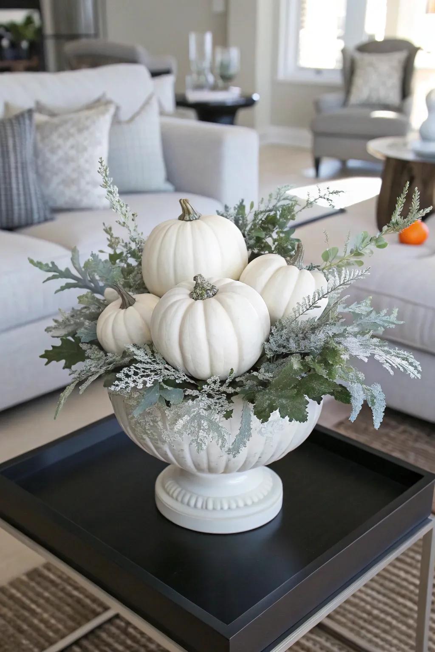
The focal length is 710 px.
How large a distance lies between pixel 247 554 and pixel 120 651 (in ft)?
1.59

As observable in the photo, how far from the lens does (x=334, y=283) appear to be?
0.91 meters

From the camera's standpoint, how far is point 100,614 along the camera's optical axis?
1383 mm

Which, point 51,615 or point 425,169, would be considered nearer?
point 51,615

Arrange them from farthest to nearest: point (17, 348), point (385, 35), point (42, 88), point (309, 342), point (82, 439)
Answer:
point (385, 35)
point (42, 88)
point (17, 348)
point (82, 439)
point (309, 342)

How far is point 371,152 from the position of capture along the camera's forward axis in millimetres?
3277

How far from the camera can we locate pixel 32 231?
2.42 m

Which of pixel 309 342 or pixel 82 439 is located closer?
pixel 309 342

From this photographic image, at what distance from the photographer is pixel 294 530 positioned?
103cm

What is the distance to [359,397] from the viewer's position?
2.85ft

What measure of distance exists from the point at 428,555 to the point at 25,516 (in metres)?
0.63

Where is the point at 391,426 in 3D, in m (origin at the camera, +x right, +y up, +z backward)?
(0.50, -0.29, -2.03)

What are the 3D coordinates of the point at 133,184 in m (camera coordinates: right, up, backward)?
(-0.33, 0.55, -2.77)

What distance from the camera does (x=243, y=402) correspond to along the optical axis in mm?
857

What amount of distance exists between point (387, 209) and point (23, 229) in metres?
1.70

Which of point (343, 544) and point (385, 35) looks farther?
point (385, 35)

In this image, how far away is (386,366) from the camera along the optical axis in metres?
0.91

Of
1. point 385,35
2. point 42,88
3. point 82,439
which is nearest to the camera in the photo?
point 82,439

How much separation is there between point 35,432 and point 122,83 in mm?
1675

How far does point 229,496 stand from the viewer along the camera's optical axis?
1.01m

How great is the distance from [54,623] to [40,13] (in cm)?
722

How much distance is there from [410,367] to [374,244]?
16cm

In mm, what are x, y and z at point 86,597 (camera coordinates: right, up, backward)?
(-265, -552, -1436)
